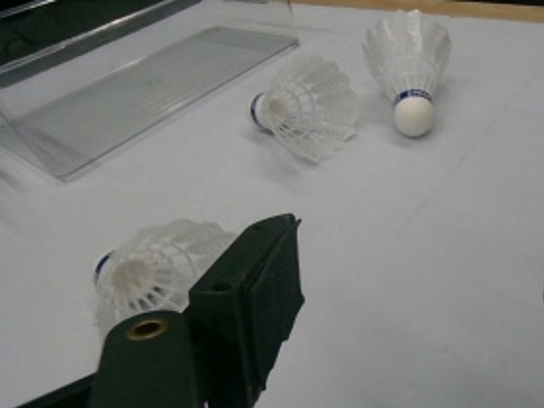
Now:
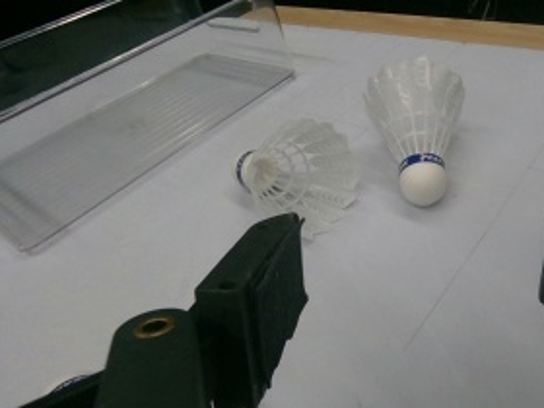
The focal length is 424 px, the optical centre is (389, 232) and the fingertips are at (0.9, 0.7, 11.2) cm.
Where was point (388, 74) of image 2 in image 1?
[384, 25]
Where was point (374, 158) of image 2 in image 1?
[372, 103]
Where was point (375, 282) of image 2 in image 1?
[372, 191]
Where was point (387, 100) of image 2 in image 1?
[384, 47]
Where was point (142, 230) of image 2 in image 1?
[165, 161]
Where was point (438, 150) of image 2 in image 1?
[426, 88]
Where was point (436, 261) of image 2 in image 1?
[423, 175]
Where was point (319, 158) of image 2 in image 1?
[324, 97]
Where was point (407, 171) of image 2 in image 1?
[399, 106]
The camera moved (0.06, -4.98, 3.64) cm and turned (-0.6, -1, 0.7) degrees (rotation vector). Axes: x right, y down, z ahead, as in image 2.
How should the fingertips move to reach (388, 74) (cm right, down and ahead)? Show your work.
In image 1: (384, 25)
Lens distortion: small
Corrected for the turn = (384, 25) rotated by (0.6, 1, -0.7) degrees = (389, 20)
Parallax in y = 20 - 74 = -54 px
Pixels from centre = 20 - 232 = -212 px
Depth = (focal length * move down - pixels from centre * move ahead) / parallax = (424 * (-4.98) - (-212) * 3.64) / (-54) = (-2111.52 - (-771.68)) / (-54) = -1339.84 / (-54) = 24.8 cm
Right of the camera = (x - centre x) * depth / focal length = (388 - 389) * 24.8 / 424 = -0.1 cm
Down from the camera = (y - centre y) * depth / focal length = (74 - 232) * 24.8 / 424 = -9.2 cm
From the fingertips = (right, down, depth) - fingertips = (-0.1, -9.2, 24.8) - (0.9, 0.7, 11.2) = (-1.0, -9.9, 13.6) cm
Between the fingers? no
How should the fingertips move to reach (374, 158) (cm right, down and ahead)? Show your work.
In image 1: (372, 103)
Lens distortion: small
Corrected for the turn = (372, 103) rotated by (0.6, 1, -0.7) degrees = (378, 98)
Parallax in y = 98 - 158 = -60 px
Pixels from centre = 98 - 232 = -134 px
Depth = (focal length * move down - pixels from centre * move ahead) / parallax = (424 * (-4.98) - (-134) * 3.64) / (-60) = (-2111.52 - (-487.76)) / (-60) = -1623.76 / (-60) = 27.1 cm
Right of the camera = (x - centre x) * depth / focal length = (374 - 389) * 27.1 / 424 = -1.0 cm
Down from the camera = (y - centre y) * depth / focal length = (158 - 232) * 27.1 / 424 = -4.7 cm
From the fingertips = (right, down, depth) - fingertips = (-1.0, -4.7, 27.1) - (0.9, 0.7, 11.2) = (-1.9, -5.4, 15.9) cm
Between the fingers? no
